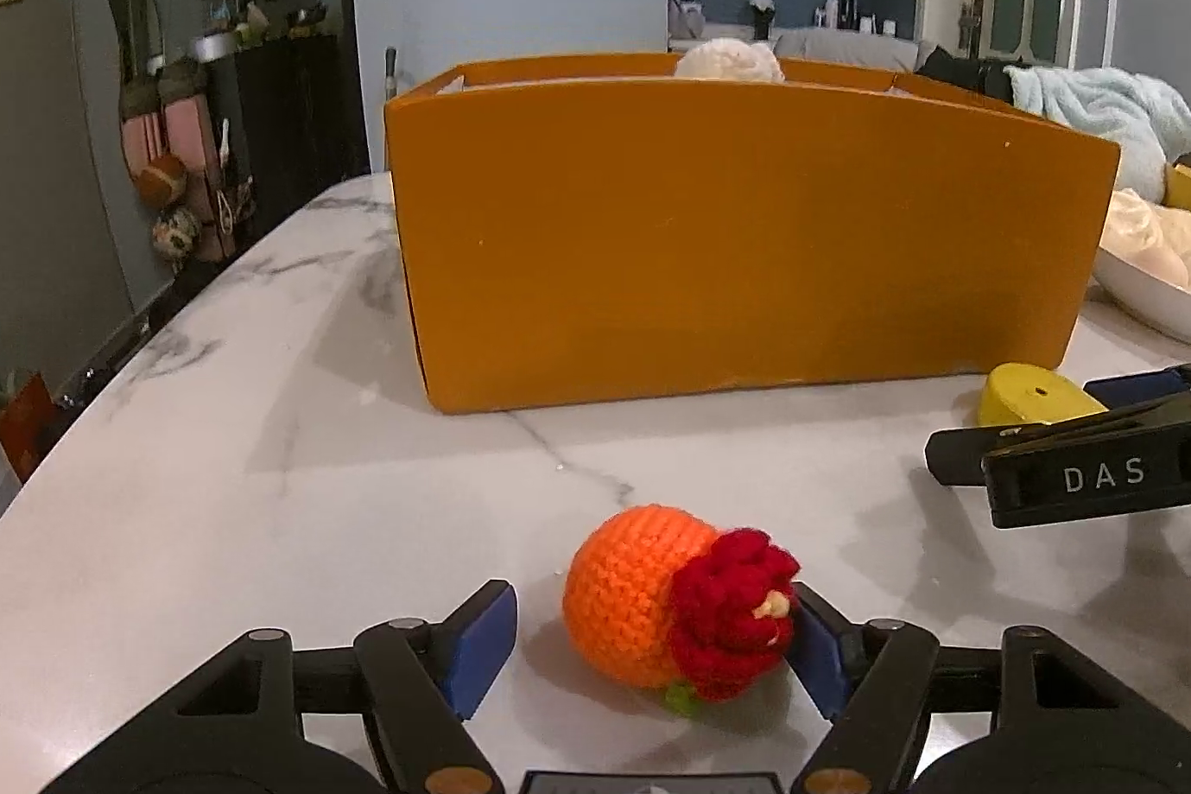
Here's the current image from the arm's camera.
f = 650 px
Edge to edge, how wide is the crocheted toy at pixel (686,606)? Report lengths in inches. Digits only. 1.8
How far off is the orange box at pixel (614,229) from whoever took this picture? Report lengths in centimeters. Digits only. 19.0
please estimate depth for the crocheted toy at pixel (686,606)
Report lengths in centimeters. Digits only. 11.4
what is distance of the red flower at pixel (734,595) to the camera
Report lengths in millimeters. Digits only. 110
